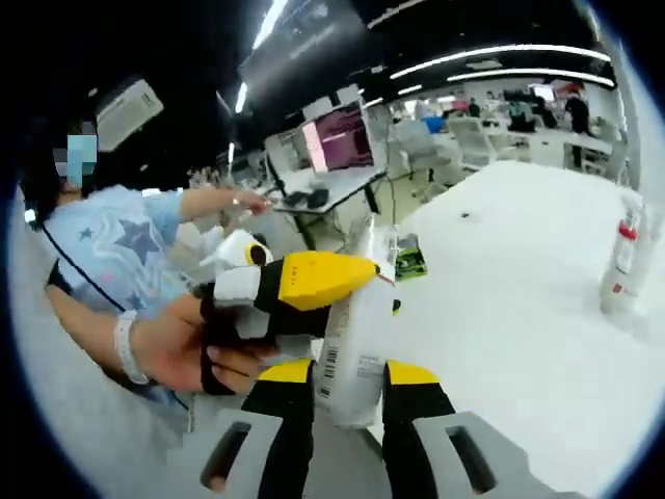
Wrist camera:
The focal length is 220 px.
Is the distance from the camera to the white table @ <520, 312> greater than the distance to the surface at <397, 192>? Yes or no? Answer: no
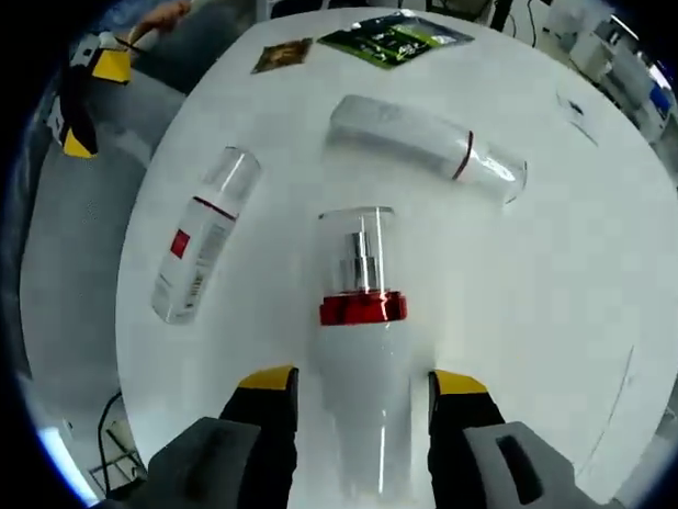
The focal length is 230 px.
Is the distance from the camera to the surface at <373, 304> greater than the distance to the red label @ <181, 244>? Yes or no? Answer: no
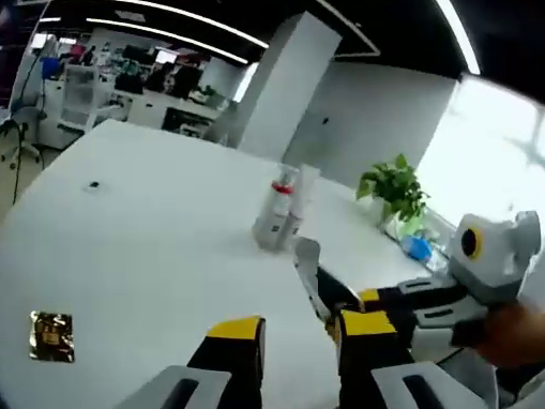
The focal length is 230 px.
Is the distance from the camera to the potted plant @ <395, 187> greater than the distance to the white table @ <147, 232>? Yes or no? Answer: yes
